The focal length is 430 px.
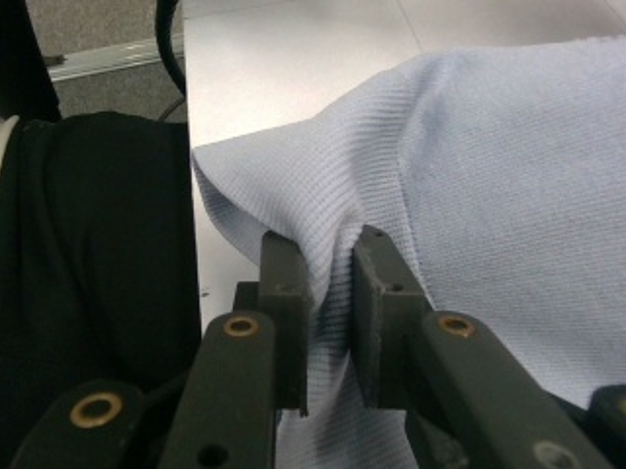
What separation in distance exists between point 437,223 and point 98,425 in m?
0.11

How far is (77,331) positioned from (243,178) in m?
0.17

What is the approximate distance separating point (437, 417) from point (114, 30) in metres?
1.45

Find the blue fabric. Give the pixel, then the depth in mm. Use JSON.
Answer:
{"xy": [495, 167], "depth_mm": 153}

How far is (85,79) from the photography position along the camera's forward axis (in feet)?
3.67

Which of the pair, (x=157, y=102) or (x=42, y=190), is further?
(x=157, y=102)

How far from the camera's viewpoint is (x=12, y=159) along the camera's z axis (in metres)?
0.26

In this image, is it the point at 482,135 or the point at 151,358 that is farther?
the point at 151,358

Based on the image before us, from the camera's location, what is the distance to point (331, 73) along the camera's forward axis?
0.19m

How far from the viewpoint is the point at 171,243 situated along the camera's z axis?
9.69 inches

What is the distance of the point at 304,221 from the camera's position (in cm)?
9.4

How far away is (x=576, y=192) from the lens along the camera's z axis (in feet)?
0.44

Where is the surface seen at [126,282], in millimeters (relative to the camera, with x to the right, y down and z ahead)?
(-107, 27, 236)

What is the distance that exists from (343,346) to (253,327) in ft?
0.10

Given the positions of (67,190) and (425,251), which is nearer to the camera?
(425,251)

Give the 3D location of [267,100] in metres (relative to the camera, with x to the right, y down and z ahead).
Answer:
(-0.021, -0.059, 0.186)

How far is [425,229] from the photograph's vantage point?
0.14 metres

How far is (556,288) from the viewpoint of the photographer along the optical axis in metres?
0.12
